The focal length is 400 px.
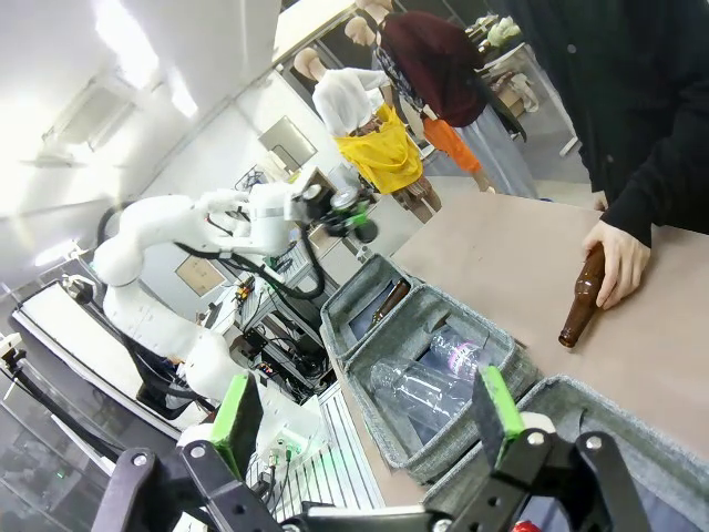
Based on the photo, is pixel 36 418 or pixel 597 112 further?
pixel 36 418

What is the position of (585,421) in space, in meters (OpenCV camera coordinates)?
(0.258, 0.164, 0.378)

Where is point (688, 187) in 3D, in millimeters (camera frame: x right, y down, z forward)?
(464, -121, 413)

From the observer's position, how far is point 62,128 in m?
2.23

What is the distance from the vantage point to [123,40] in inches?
80.63

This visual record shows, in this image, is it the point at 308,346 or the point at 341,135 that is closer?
the point at 341,135

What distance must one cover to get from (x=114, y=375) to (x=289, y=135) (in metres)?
3.91

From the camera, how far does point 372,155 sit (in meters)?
2.28

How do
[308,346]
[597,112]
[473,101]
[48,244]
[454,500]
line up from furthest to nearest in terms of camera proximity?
[48,244], [308,346], [473,101], [597,112], [454,500]

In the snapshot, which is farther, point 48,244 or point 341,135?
point 48,244

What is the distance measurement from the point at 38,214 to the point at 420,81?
11.095 ft

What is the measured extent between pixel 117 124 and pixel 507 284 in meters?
3.56

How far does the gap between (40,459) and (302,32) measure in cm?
564.0

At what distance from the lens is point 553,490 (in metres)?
0.09

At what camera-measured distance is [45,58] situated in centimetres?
153.5

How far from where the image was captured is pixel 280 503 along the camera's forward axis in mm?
881

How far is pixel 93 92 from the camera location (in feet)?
7.37

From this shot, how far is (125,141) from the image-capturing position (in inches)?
133.77

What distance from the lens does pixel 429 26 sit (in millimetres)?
1618

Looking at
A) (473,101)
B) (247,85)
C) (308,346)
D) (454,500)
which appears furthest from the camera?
(247,85)

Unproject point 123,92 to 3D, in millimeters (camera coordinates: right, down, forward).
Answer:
(-1851, -1458, 2622)

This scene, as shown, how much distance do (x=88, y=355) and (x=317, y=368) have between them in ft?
8.16

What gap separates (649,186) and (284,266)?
2.26 m
